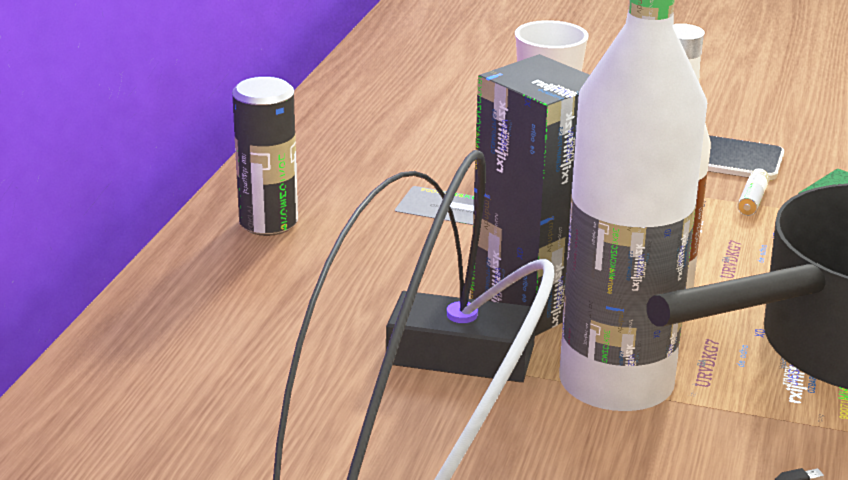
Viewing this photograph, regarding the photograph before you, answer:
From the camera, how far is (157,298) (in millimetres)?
1233

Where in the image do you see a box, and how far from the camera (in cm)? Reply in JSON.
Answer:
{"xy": [526, 178], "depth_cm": 113.3}

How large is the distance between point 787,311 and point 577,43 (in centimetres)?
41.1

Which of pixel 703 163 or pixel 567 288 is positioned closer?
pixel 567 288

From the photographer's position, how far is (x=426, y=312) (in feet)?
3.77

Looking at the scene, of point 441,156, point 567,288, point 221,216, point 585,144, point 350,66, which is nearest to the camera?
point 585,144

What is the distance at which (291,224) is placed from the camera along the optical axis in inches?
52.45

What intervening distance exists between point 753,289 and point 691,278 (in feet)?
0.58

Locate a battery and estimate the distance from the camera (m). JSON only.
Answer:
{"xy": [753, 192], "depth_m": 1.376}

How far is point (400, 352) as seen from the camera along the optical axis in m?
1.14

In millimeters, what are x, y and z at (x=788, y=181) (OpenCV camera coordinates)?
(352, -56, 1438)

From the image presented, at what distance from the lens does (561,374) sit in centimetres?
113.1

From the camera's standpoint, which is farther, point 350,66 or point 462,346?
point 350,66

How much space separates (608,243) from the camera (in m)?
1.04

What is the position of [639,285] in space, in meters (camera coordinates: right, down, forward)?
(0.152, 0.032, 1.050)

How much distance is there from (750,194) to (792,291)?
304mm

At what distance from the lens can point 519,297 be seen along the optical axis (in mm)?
1185

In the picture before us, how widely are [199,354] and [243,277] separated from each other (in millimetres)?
120

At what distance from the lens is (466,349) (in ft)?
3.70
